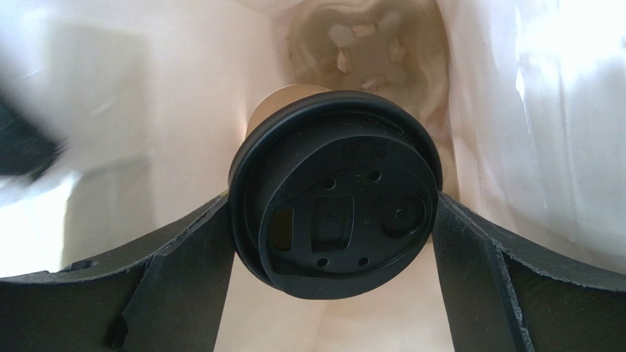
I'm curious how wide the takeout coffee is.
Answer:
77 millimetres.
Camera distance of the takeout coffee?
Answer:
124 millimetres.
